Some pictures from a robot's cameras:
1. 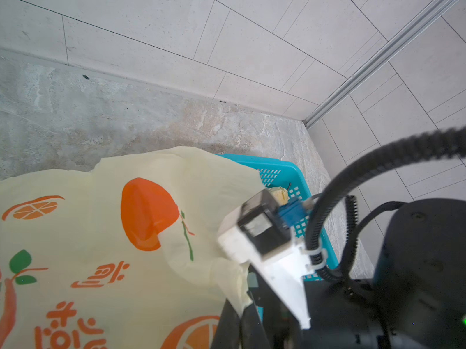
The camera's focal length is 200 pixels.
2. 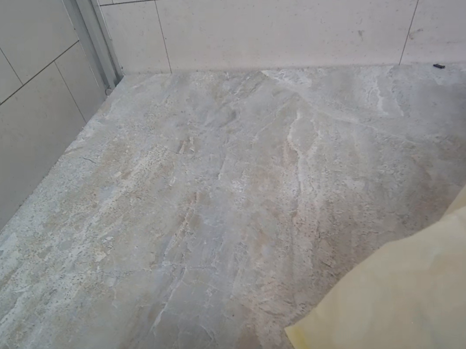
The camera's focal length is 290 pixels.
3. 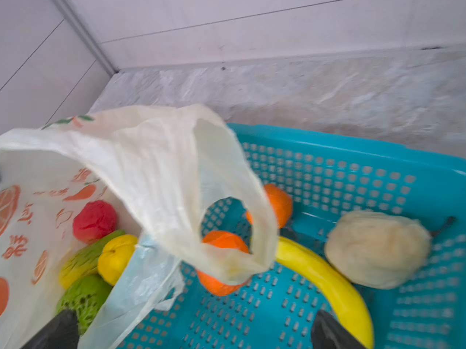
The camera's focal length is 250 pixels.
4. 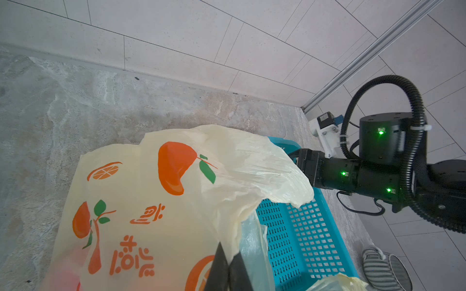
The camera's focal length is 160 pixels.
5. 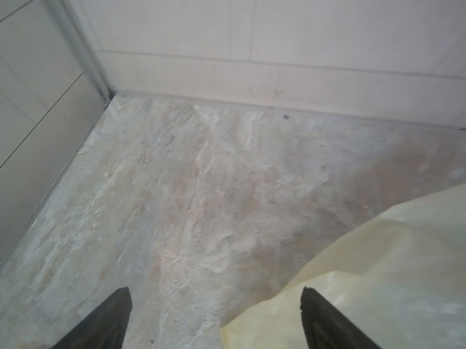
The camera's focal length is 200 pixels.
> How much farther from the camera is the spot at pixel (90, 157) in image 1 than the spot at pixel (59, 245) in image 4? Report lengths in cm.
11.0 centimetres
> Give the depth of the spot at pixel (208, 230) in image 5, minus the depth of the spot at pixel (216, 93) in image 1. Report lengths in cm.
-30.0 centimetres
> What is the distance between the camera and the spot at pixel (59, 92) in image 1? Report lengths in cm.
34.4 centimetres
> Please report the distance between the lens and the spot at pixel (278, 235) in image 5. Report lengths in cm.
27.8 centimetres
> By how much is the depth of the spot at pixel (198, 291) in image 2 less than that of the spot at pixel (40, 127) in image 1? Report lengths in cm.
12.3 centimetres
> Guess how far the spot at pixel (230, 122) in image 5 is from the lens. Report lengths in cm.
39.0 centimetres
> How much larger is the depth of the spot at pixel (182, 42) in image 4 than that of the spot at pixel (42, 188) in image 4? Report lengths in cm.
18.4 centimetres
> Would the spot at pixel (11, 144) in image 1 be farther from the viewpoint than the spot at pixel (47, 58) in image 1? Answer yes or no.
no
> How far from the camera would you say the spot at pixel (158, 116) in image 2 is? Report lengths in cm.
34.6 centimetres
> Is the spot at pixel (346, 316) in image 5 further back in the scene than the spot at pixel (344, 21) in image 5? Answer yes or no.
no
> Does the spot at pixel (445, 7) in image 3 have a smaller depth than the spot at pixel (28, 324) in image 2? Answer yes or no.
no
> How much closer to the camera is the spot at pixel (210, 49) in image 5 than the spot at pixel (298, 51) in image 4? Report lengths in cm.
17.4 centimetres
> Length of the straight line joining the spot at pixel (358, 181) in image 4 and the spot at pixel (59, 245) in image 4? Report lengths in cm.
42.9 centimetres
